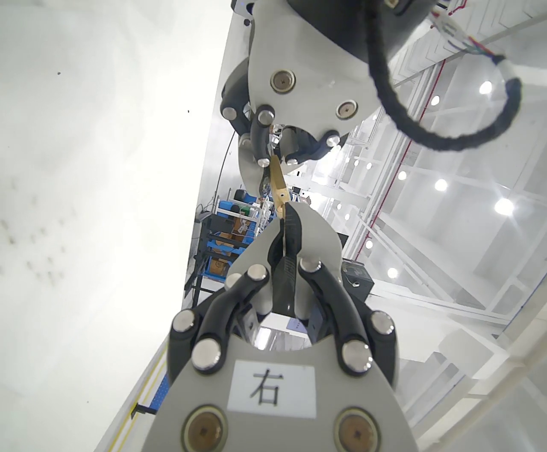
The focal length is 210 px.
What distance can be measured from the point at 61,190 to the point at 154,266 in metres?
0.245

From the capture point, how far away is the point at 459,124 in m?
5.102

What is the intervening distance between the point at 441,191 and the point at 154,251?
6853 mm

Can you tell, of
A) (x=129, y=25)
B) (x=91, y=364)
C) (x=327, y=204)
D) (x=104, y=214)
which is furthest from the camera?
(x=327, y=204)

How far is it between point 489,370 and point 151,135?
5.991 m

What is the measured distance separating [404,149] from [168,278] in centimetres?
764.3

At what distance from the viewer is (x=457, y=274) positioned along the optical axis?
176.56 inches

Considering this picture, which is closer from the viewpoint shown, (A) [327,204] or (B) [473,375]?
(B) [473,375]

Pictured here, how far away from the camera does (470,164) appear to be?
15.762ft

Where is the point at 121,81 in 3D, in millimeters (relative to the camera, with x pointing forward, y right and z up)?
(186, -156, 131)

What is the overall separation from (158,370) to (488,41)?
9162 mm

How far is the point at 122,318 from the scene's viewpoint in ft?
1.016

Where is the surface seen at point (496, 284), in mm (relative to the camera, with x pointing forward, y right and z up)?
(3862, 4403, -1427)

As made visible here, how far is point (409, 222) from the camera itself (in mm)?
6164

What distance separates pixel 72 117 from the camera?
15.1cm

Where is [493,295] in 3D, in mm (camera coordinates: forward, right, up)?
(3835, 4317, -1635)

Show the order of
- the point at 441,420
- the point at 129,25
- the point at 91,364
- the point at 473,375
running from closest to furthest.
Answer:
the point at 129,25, the point at 91,364, the point at 473,375, the point at 441,420

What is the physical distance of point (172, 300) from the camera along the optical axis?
51.4 cm

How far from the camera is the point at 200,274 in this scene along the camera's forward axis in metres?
3.249

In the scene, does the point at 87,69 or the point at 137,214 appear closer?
the point at 87,69

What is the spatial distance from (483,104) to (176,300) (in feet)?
23.478

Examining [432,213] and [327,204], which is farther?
[327,204]

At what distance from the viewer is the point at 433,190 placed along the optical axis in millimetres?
5596
